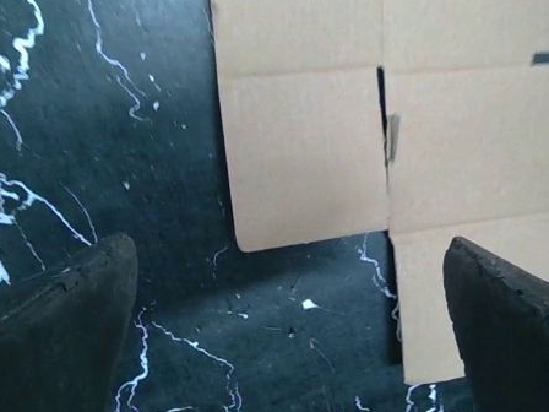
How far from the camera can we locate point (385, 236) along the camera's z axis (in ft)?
0.68

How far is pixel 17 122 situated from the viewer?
0.572ft

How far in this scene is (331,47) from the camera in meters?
0.18

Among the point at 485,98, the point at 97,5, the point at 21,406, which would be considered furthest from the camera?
the point at 485,98

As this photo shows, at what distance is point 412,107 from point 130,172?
10.4cm

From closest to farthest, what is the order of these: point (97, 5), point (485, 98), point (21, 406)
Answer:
1. point (21, 406)
2. point (97, 5)
3. point (485, 98)

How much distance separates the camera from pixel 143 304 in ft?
0.65

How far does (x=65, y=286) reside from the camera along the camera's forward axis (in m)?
0.11

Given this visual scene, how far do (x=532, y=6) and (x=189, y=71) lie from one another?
129mm

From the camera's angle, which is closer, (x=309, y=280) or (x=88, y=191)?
(x=88, y=191)

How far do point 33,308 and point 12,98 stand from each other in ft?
0.33

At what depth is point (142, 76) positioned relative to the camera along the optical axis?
17.7 centimetres

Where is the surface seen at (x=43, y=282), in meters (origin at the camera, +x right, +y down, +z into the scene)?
(-0.047, 0.015, 0.110)

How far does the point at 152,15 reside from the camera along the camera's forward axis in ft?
0.57

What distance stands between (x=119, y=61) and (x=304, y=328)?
12.0 cm

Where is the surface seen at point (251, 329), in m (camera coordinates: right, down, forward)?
(-0.008, 0.047, 0.207)

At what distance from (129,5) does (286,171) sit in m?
0.08

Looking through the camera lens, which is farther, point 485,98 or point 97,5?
point 485,98

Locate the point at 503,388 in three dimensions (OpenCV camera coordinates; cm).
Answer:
(4.7, 3.7, 10.8)

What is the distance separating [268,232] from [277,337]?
1.76 inches

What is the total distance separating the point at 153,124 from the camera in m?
0.18

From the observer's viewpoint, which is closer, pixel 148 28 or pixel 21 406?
pixel 21 406

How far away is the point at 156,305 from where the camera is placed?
0.652 feet
